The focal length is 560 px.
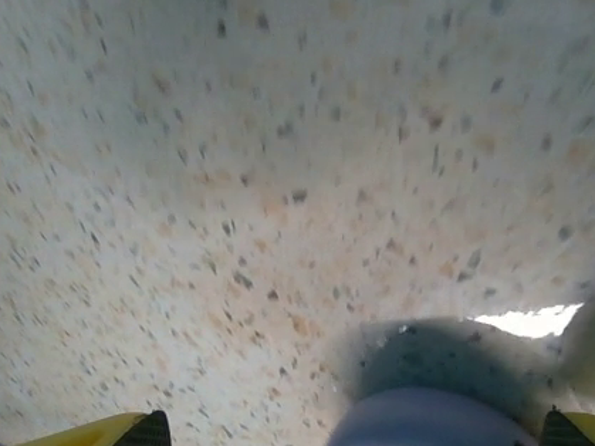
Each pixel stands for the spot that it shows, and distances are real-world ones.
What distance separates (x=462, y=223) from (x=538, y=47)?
0.030 m

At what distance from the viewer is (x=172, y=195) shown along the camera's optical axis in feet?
0.401

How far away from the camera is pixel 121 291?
149 millimetres

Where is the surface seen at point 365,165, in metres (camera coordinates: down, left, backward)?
(-0.010, -0.012, -0.095)

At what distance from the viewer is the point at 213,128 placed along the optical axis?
0.108 m

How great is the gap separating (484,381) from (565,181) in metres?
0.044

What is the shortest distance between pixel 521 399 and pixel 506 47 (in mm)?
64

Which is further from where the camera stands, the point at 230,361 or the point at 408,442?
the point at 230,361

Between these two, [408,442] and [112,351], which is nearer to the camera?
[408,442]

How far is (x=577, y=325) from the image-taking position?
88mm

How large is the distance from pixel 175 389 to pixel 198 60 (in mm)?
97

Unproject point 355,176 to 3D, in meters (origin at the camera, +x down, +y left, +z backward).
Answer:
(-0.008, -0.010, -0.097)

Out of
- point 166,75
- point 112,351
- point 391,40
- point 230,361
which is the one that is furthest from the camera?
point 112,351

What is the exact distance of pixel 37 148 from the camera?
0.453ft

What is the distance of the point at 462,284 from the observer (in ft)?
0.314

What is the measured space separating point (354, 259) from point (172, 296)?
0.179ft

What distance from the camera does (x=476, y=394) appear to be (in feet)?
0.346

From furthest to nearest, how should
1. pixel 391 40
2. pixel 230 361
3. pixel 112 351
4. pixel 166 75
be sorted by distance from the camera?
pixel 112 351 → pixel 230 361 → pixel 166 75 → pixel 391 40

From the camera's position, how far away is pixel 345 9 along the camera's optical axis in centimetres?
8.4

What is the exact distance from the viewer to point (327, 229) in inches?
4.14

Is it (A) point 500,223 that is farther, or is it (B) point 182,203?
(B) point 182,203

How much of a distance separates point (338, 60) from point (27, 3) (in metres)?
0.070

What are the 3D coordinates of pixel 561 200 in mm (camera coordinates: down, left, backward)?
(-3, -40, -80)
